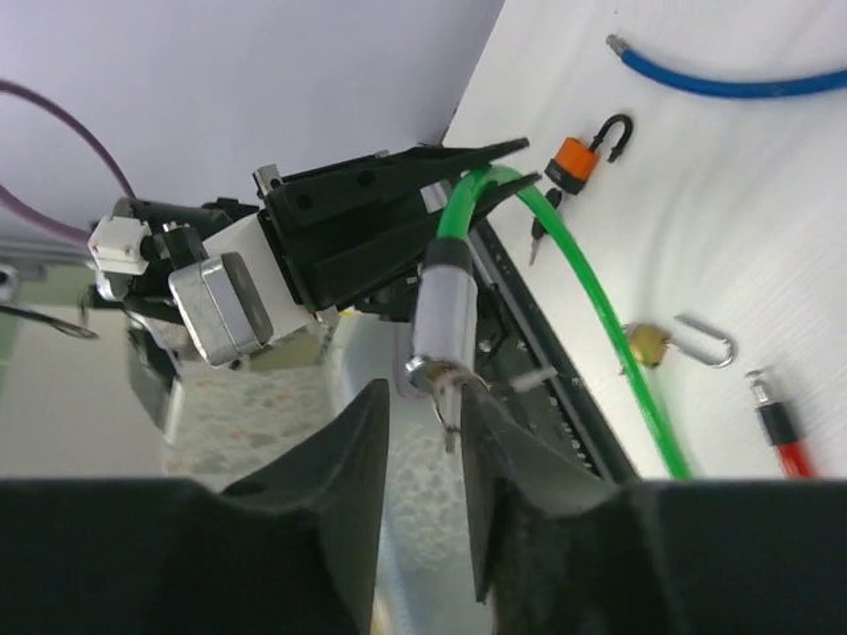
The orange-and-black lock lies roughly 41cm from the fingertips.
